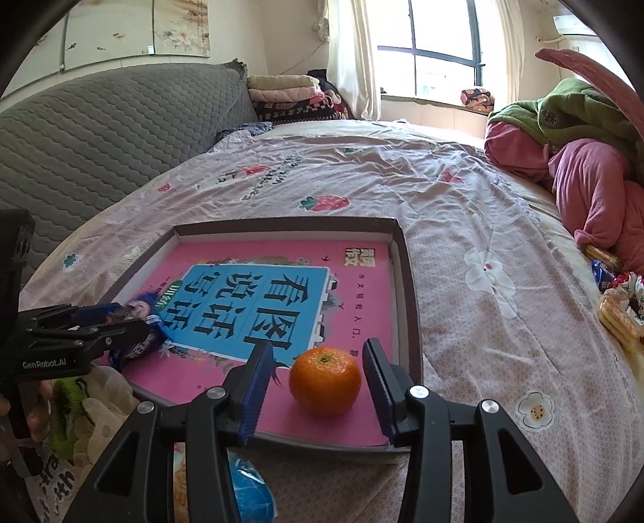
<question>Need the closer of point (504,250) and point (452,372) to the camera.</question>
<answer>Point (452,372), by the look of it.</answer>
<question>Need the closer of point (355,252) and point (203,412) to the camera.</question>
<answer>Point (203,412), by the look of it.</answer>
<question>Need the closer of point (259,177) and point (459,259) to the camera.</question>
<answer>Point (459,259), by the look of it.</answer>
